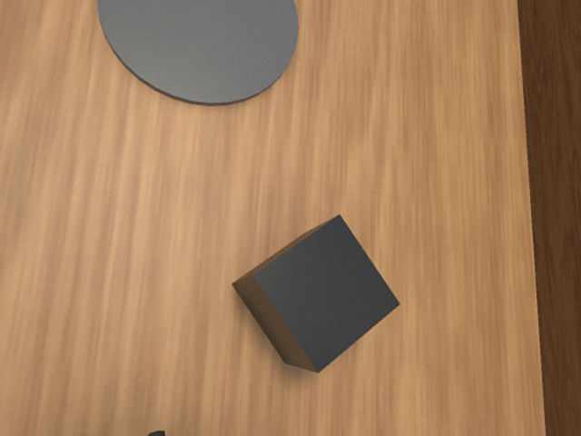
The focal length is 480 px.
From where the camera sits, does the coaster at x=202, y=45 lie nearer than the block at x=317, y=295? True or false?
False
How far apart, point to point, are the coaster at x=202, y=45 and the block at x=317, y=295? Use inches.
Approx. 5.5 in
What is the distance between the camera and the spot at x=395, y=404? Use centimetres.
Approx. 24.0 cm
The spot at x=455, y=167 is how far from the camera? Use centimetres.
Approx. 27.9 cm
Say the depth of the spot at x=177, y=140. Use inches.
Approx. 9.2 in
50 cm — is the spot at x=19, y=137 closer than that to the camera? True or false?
True
